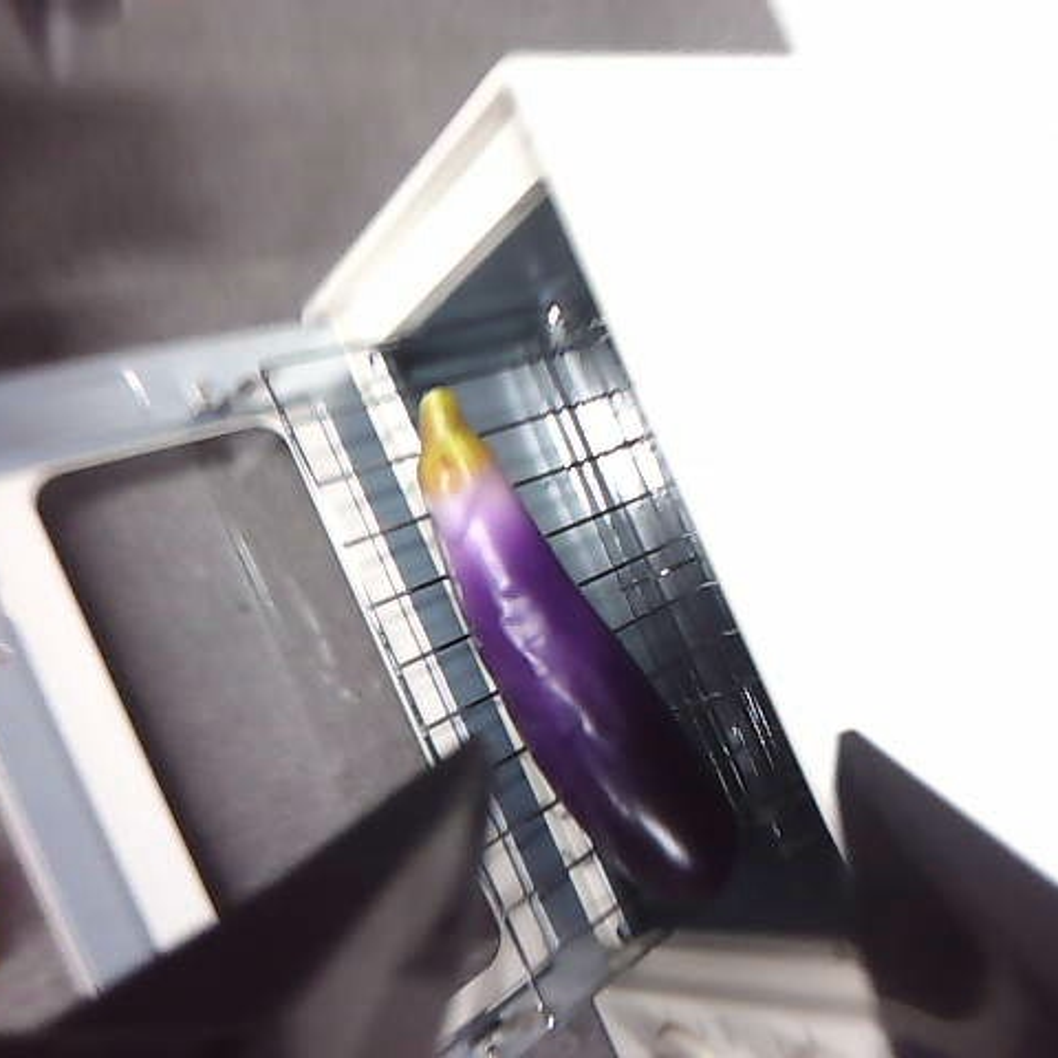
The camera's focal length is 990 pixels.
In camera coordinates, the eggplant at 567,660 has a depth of 33.7 cm.
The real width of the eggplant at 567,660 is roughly 4.3 cm.
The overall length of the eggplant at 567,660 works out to 17.8 cm.
